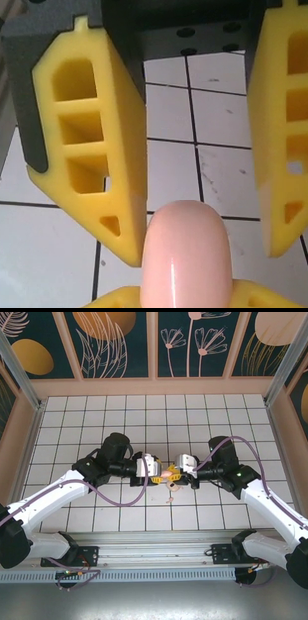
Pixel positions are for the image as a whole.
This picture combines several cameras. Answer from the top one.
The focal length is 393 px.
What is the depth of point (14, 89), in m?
0.096
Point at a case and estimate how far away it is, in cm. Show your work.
Pixel: (185, 290)
Endpoints: (140, 298), (230, 298)
Apparent span = 230 - 140 = 90 px
Physical span ≈ 1.9 cm
Depth = focal length × physical span / apparent span = 393 × 1.9 / 90 = 8.3 cm
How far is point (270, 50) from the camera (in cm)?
9.1
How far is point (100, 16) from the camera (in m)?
0.092
